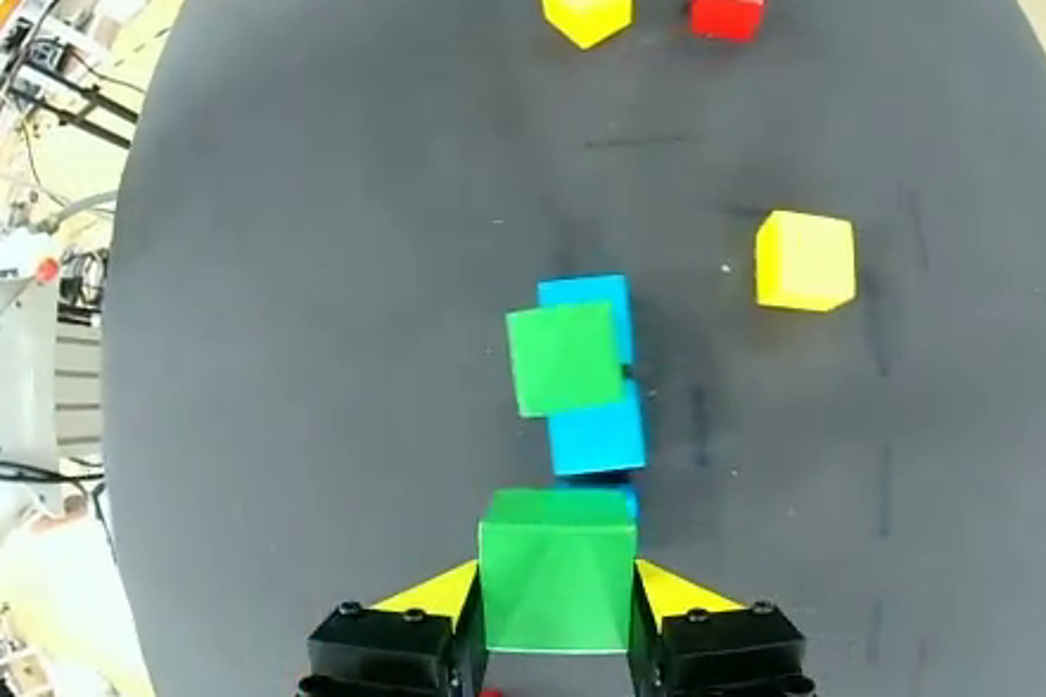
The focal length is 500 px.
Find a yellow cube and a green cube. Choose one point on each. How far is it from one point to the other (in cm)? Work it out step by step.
Yellow cube: pixel (589, 1), depth ~ 17.1 cm
Green cube: pixel (556, 546), depth ~ 9.2 cm
Difference in the image plane ~ 19.9 cm
Depth difference = 17.1 - 9.2 = 7.9 cm
Distance = sqrt(difference in the image plane**2 + depth difference**2) = sqrt(19.9**2 + 7.9**2) = 21.4 cm
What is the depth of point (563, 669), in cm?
19.7
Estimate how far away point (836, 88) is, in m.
0.19
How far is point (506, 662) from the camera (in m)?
0.20
